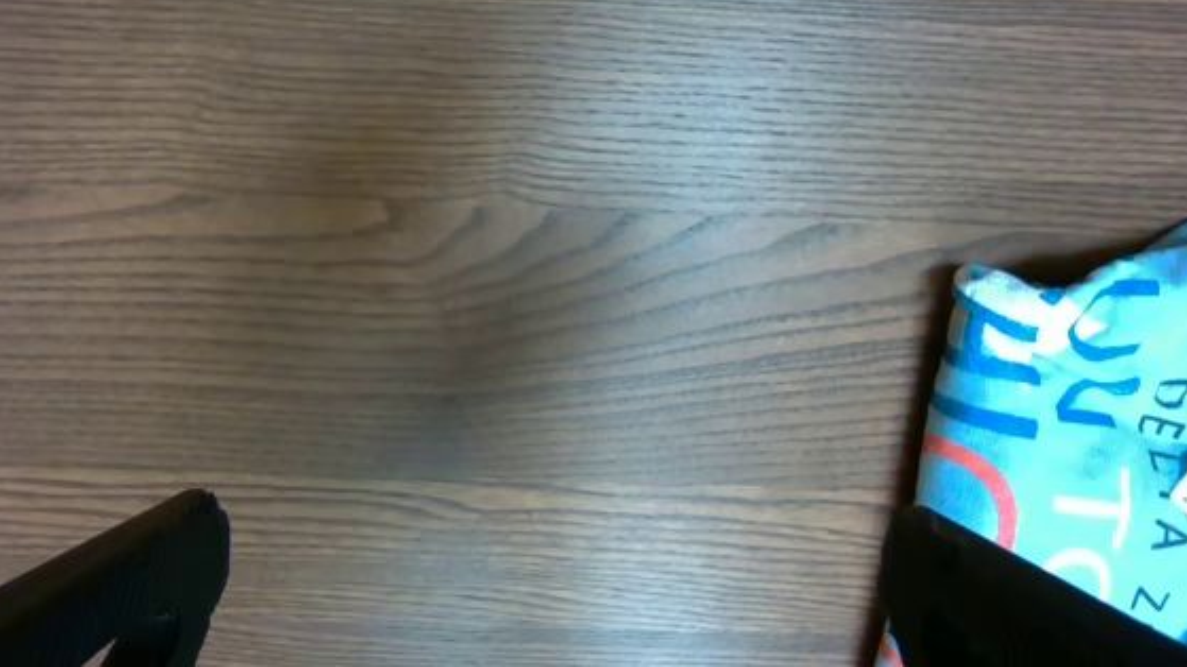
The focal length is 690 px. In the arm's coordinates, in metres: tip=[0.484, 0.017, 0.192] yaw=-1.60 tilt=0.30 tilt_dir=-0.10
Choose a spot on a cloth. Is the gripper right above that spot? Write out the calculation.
Cloth: at (1081, 402)
Going straight down, the gripper lands at: (544, 294)
Error right in the image ≈ 0.208 m
Error up in the image ≈ -0.034 m
Image right, in the arm's axes = (cos(yaw), sin(yaw)) = (cos(-1.60), sin(-1.60)) = (-0.029, -1.000)
Image up, in the arm's axes = (-sin(yaw), cos(yaw)) = (1.000, -0.029)
Move = error right · image right + error up · image up = 0.208 · (-0.029, -1.000) + (-0.034) · (1.000, -0.029) = (-0.040, -0.207) m
New position = tip + move = (0.484, 0.017) + (-0.040, -0.207) = (0.444, -0.190) m
Length of the move = √((-0.040)² + (-0.207)²) = 0.211 m
Lined up (within 0.02 m)? 0.211 ≥ 0.02, so no
